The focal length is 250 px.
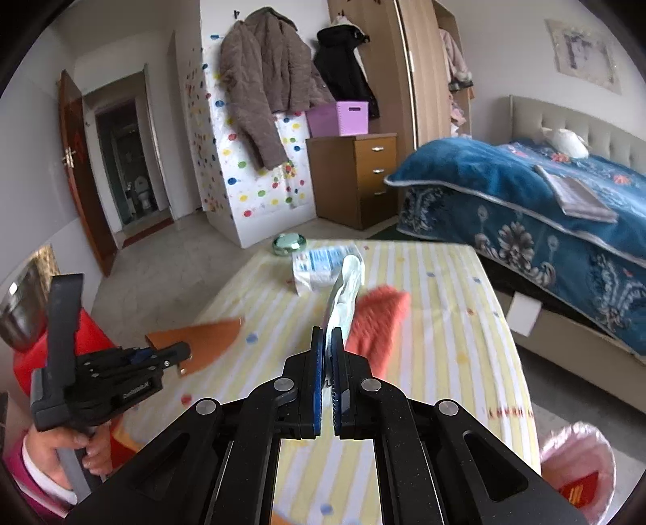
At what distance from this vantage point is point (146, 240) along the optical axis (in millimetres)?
2142

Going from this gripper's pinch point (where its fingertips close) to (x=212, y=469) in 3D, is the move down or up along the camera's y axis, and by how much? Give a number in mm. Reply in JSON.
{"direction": "down", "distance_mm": 16}

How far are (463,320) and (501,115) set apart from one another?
8.054 feet

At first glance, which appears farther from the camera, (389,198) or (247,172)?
(389,198)

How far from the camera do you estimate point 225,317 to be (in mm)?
342

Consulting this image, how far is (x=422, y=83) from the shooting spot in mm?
1181

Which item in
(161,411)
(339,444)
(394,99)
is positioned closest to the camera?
(339,444)

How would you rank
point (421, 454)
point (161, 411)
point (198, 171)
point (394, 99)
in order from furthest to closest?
point (198, 171) → point (394, 99) → point (161, 411) → point (421, 454)

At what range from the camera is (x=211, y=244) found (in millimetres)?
1702

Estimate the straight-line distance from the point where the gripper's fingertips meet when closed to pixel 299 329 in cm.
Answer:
18.7

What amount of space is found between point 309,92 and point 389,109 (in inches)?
20.53

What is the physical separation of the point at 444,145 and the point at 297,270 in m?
0.443

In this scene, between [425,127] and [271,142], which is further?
[425,127]

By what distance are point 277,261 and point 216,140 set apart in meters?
1.133

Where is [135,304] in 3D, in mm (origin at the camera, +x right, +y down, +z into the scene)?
(-1144, 179, 1165)

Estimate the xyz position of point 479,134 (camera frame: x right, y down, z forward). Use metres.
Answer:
(1.489, -1.360, 1.808)

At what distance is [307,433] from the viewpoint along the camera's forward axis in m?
0.065

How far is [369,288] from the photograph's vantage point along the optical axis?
0.366 meters

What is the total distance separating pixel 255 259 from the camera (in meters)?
0.486

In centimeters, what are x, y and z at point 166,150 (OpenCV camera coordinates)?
(-181.6, -141.1, 215.2)

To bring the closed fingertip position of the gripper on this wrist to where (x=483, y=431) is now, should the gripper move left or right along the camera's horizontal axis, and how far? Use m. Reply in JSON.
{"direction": "right", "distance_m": 0.045}

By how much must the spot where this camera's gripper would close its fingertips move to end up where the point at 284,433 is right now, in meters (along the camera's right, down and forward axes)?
(-0.014, 0.013, -0.064)

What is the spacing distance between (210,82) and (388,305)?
1.479 m

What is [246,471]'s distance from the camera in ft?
0.139

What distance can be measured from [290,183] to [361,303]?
1448 millimetres

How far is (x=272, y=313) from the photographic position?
34.1 cm

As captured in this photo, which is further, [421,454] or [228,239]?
[228,239]
